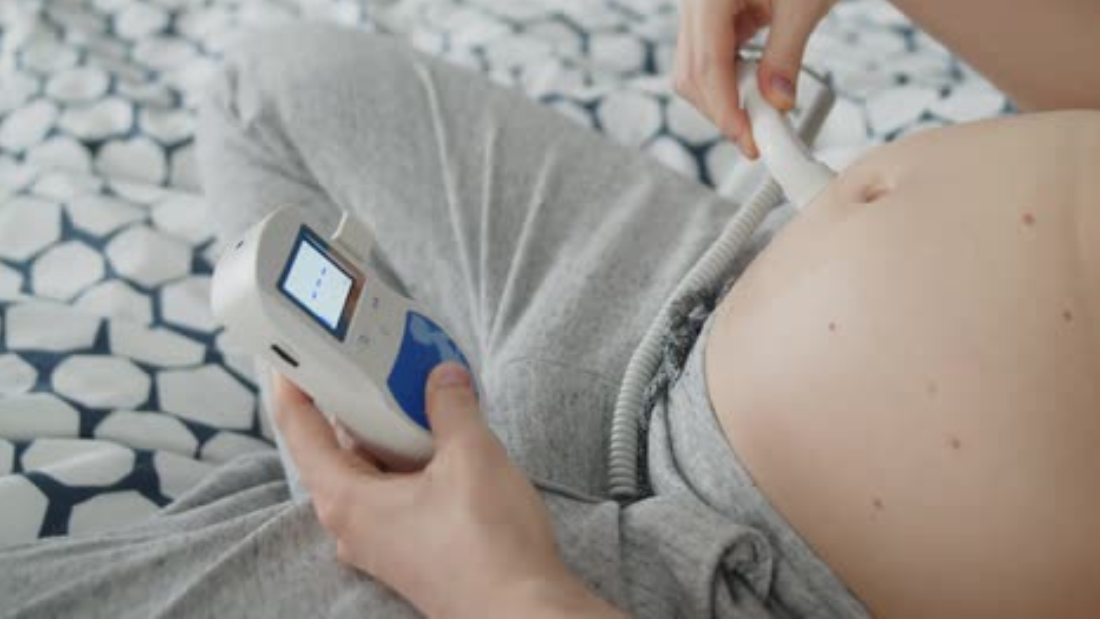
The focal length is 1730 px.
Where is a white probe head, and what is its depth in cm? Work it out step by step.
Location: (780, 142)
Endpoints: (740, 62), (810, 202)
Size in pixels = √((810 - 740)² + (202 - 62)²) = 157 px
Actual size ≈ 7.5 cm
Distance from the camera = focal length · actual size / size in pixels = 1730 · 7.5 / 157 = 82.6 cm
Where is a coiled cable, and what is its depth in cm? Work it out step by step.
Location: (685, 287)
Endpoints: (610, 494), (822, 79)
Size in pixels = √((822 - 610)² + (494 - 79)²) = 466 px
Actual size ≈ 22.0 cm
Distance from the camera = focal length · actual size / size in pixels = 1730 · 22.0 / 466 = 81.7 cm
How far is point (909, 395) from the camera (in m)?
0.705
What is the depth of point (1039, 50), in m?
0.878
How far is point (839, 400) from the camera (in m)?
0.721
